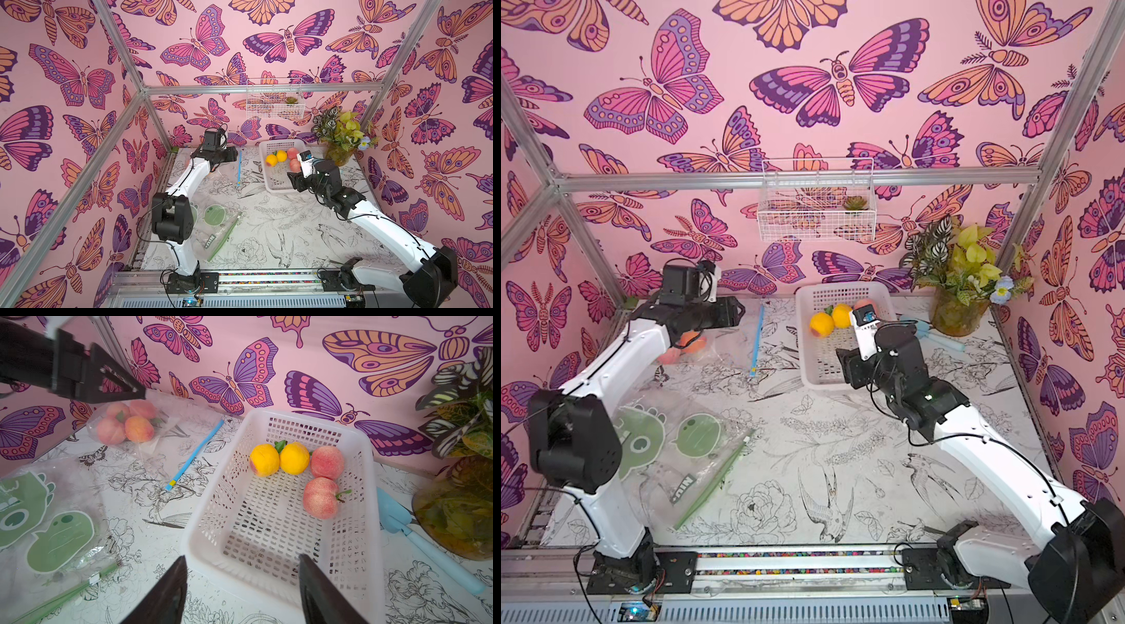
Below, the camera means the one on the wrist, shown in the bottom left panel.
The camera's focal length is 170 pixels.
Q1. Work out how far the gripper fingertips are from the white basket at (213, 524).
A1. The straight-line distance between the gripper tips and the white basket at (213, 524) is 9.0 in.

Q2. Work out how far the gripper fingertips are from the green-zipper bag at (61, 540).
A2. The straight-line distance between the gripper tips and the green-zipper bag at (61, 540) is 17.2 in.

